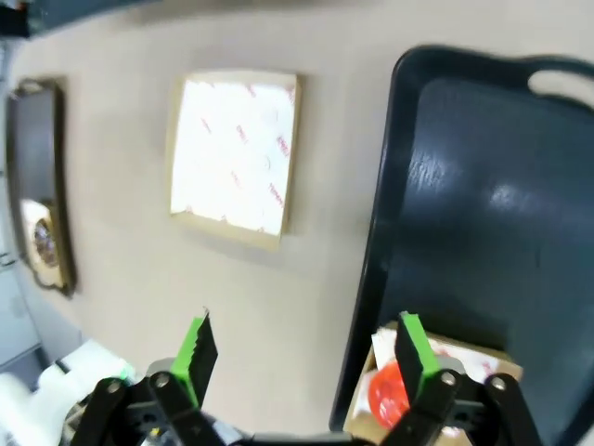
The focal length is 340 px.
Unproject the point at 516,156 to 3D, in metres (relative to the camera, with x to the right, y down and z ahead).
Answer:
(0.159, -0.055, 0.211)

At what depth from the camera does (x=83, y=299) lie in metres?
0.523

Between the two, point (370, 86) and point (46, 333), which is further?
point (46, 333)

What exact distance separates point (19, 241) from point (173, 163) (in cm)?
60.5

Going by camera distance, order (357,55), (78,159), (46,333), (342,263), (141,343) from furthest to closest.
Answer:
(46,333)
(141,343)
(78,159)
(342,263)
(357,55)

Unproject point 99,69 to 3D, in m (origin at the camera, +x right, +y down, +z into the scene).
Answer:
(-0.270, -0.216, 0.359)

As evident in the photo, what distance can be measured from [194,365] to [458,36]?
267mm

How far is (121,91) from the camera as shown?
350mm

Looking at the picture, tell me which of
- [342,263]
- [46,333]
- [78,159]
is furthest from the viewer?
[46,333]

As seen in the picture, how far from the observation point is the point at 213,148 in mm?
310

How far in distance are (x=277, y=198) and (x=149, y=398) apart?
0.738 ft

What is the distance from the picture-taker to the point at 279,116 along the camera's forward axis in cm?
27.0

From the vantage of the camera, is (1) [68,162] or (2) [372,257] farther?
(1) [68,162]

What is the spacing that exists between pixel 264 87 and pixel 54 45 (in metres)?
0.457

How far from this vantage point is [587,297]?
0.207 m

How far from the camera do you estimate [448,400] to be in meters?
0.078

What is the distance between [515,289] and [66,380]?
87.7 cm

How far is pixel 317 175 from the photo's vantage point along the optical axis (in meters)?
0.283

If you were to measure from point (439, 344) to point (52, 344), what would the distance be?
403.3 centimetres

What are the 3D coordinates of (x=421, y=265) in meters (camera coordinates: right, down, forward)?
(0.098, 0.028, 0.263)

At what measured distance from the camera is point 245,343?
369 mm

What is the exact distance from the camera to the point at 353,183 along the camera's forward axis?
10.74 inches

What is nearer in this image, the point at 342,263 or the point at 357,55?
the point at 357,55
